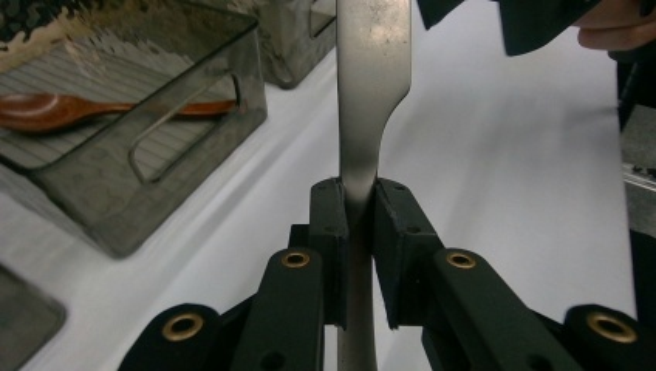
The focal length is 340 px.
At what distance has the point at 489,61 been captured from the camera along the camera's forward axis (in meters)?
0.333

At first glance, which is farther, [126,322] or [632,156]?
[632,156]

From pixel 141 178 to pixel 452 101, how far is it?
24.7cm

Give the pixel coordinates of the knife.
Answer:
(372, 70)

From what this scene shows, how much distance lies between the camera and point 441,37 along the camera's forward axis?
1.177 feet

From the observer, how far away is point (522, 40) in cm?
11.1

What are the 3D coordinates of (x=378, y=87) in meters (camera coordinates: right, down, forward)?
(0.015, -0.029, 0.098)

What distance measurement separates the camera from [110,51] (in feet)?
1.059

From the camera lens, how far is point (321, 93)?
293 millimetres

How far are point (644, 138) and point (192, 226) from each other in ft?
4.862

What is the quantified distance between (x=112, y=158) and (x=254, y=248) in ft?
0.286

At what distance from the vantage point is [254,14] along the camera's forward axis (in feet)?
0.825

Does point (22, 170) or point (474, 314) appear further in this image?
point (22, 170)

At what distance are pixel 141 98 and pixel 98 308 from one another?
0.183 meters

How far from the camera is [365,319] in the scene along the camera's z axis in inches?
3.93

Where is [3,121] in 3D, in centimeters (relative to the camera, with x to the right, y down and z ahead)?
(-23.1, -4.6, 23.8)

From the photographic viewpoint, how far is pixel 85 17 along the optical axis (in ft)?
1.043

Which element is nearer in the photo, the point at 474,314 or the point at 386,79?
the point at 474,314
